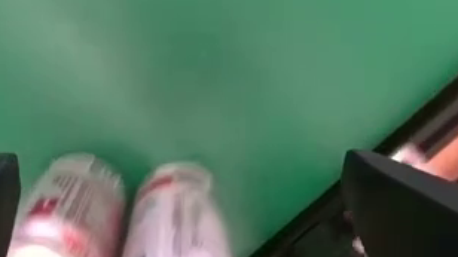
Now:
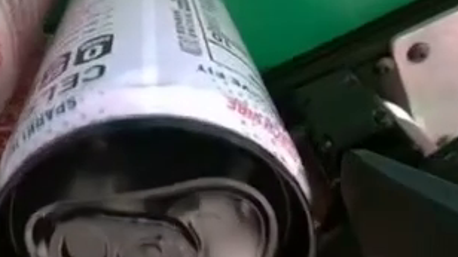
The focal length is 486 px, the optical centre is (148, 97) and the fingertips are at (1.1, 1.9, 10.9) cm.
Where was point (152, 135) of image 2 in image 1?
out of view
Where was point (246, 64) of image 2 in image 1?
[212, 253]
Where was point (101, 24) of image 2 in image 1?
[141, 248]
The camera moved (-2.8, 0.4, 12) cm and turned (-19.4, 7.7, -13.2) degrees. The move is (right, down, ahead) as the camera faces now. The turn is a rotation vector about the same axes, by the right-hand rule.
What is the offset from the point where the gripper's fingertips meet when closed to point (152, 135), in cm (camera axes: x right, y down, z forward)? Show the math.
Match in image 1: out of view, so can't triangulate
Depth by eye ≈ 7.8 cm
Right of the camera = (x - centre x) × depth / focal length = (152 - 148) × 7.8 / 486 = 0.1 cm
Down from the camera = (y - centre y) × depth / focal length = (135 - 97) × 7.8 / 486 = 0.6 cm
Offset = (right, down, depth) - fingertips = (0.1, 0.6, 7.8) - (1.1, 1.9, 10.9) = (-1.0, -1.3, -3.1) cm
Between the fingers? no
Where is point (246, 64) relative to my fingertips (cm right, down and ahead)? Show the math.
Match in image 1: (212, 253)
Lens distortion: small
Corrected for the turn = (212, 253) rotated by (19.4, -7.7, 13.2) degrees = (128, 87)
Disparity in x = 128 - 246 = -118 px
Pixels from centre = 128 - 148 = -20 px
Depth = (focal length × move right - pixels from centre × move ahead) / disparity = (486 × (-2.8) - (-20) × 12) / (-118) = (-1360.8 - (-240)) / (-118) = -1120.8 / (-118) = 9.5 cm
Right of the camera = (x - centre x) × depth / focal length = (246 - 148) × 9.5 / 486 = 1.9 cm
Down from the camera = (y - centre y) × depth / focal length = (64 - 97) × 9.5 / 486 = -0.6 cm
Offset = (right, down, depth) - fingertips = (1.9, -0.6, 9.5) - (1.1, 1.9, 10.9) = (0.8, -2.5, -1.4) cm
Between the fingers? no
